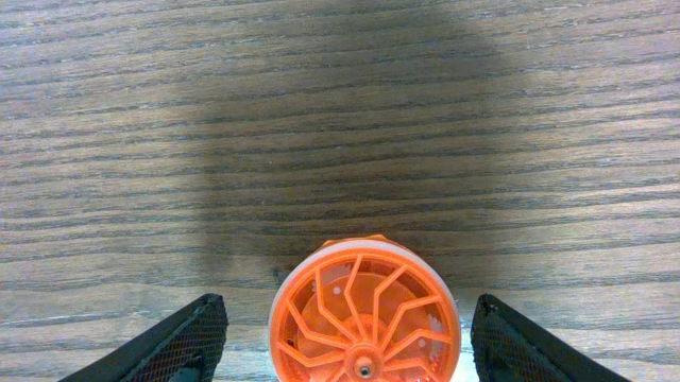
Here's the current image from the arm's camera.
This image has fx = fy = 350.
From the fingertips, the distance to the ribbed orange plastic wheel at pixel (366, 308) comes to 1 cm.
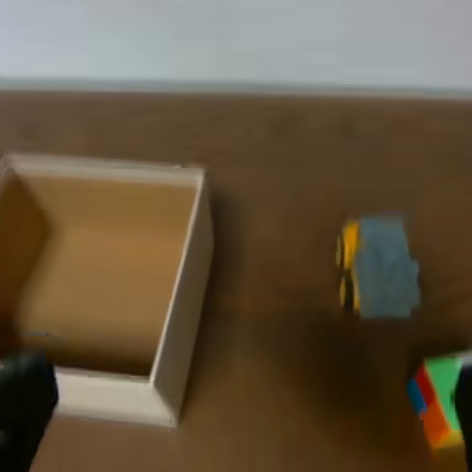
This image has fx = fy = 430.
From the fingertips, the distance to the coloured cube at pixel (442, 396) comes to 26 cm.
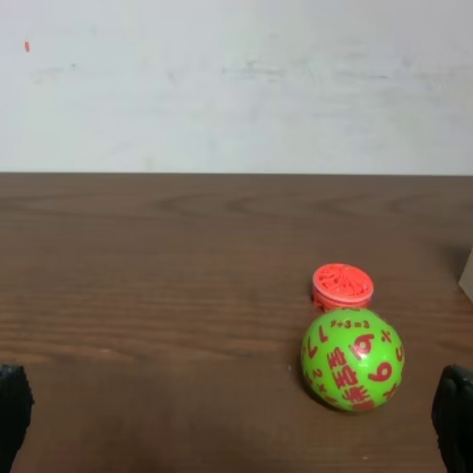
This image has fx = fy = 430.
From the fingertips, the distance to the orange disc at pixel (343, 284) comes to 29 cm.
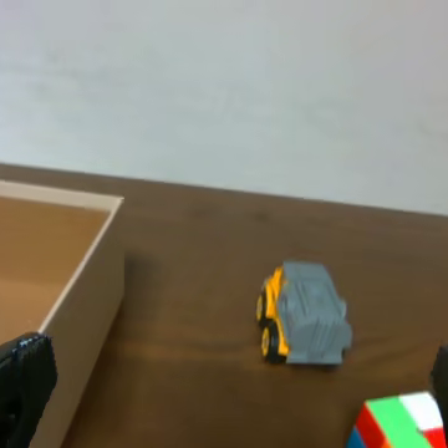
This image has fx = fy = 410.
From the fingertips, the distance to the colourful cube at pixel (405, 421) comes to 20 cm.
